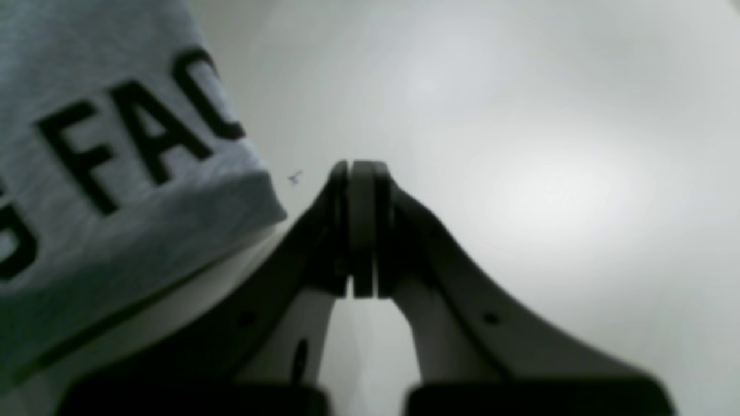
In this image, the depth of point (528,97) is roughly 181 millimetres.
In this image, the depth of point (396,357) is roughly 155 millimetres.
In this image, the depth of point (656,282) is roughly 193 millimetres.
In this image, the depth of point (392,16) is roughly 167 millimetres.
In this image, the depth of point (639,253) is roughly 191 millimetres.
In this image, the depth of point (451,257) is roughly 71 millimetres.
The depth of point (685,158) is 203 millimetres.
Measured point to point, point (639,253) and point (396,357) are 162 millimetres apart.
